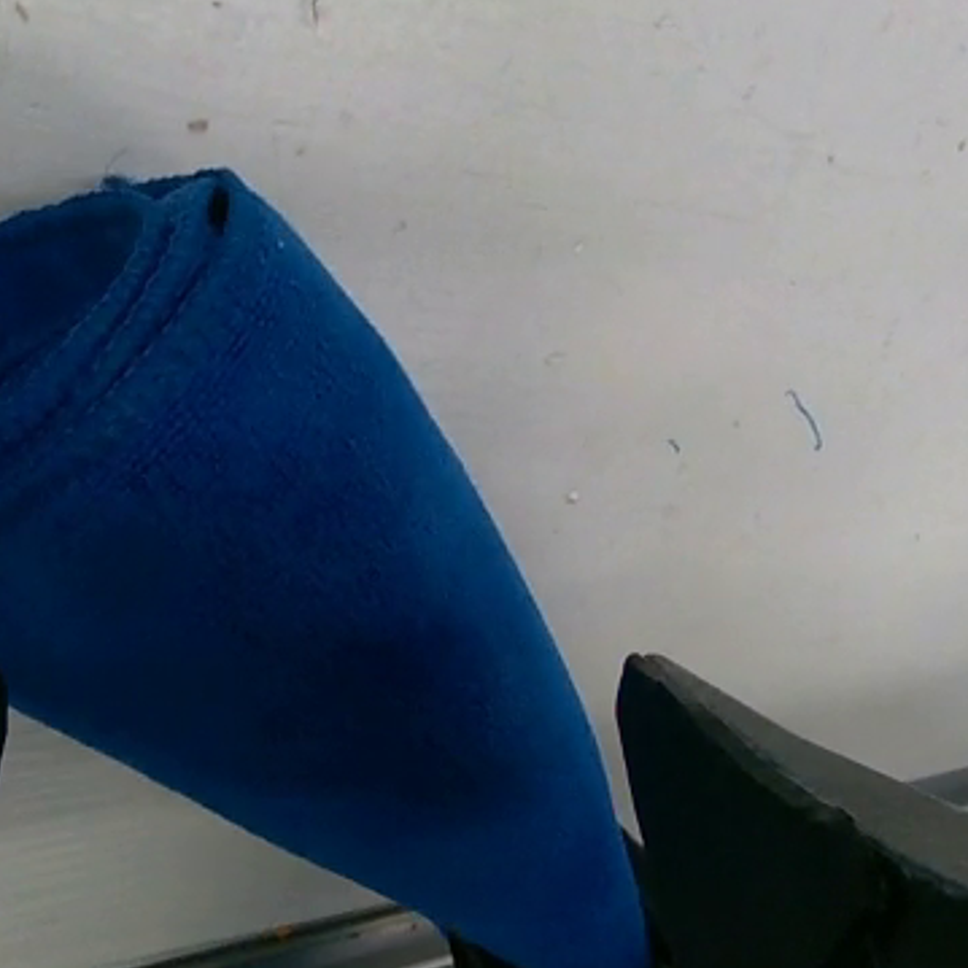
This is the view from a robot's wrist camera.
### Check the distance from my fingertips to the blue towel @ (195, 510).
Distance is 0.03 m.

